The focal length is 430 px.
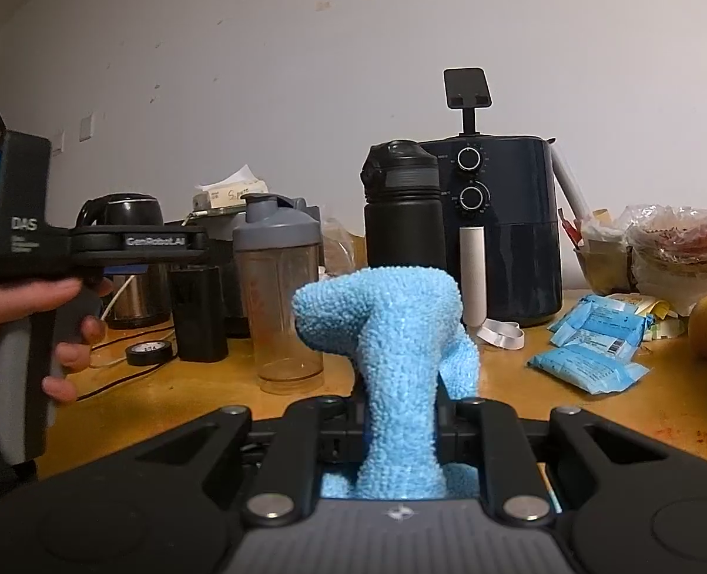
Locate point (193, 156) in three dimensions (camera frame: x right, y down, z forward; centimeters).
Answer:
(-51.7, -40.7, 128.3)

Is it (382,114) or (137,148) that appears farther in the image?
(137,148)

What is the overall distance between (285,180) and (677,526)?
121.7 cm

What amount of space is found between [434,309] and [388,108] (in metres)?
1.052

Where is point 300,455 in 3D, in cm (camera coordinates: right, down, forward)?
(-1.0, 2.9, 7.2)

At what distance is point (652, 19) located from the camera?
0.781m

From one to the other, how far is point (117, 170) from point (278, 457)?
165.4 cm

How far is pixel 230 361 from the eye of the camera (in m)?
0.582

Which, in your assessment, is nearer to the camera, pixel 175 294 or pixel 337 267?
pixel 175 294

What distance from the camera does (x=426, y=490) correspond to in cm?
9.1

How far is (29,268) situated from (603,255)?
0.778 meters

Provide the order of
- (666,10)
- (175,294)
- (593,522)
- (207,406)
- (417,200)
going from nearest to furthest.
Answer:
(593,522) < (417,200) < (207,406) < (175,294) < (666,10)

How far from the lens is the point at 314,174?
1159mm

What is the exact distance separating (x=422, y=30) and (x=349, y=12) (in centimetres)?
22.2

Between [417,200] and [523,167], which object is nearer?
[417,200]

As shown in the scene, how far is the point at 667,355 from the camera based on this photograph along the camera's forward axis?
41.8 cm

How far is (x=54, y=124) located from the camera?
1520 mm

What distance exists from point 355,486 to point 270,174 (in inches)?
46.76

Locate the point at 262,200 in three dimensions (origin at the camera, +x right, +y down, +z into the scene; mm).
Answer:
(-92, -86, 427)

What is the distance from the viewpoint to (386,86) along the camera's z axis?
3.463 ft

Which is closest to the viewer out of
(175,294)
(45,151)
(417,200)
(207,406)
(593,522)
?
(593,522)

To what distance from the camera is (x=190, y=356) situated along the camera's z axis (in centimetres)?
58.3

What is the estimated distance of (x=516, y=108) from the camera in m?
0.960
